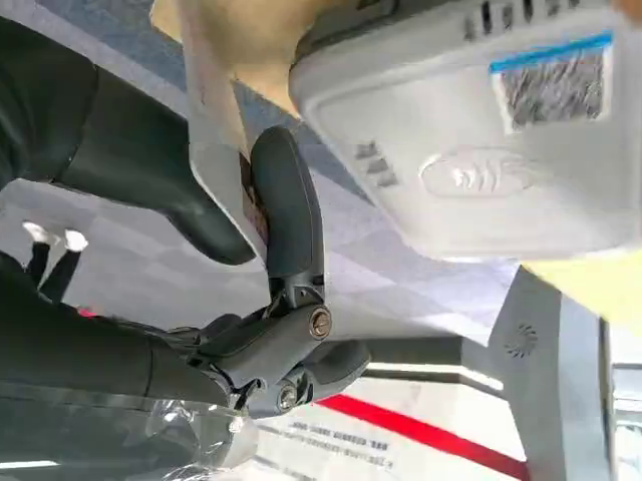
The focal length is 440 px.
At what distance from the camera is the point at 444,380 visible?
10.218 feet

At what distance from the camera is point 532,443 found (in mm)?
1072

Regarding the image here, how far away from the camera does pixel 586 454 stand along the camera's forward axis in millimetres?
1071

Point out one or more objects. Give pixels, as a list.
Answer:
- card [217,169]

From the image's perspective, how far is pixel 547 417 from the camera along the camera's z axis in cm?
107.4

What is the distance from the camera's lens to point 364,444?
11.150 ft

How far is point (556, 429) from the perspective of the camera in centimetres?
104.9

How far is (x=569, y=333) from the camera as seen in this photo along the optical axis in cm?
117.7
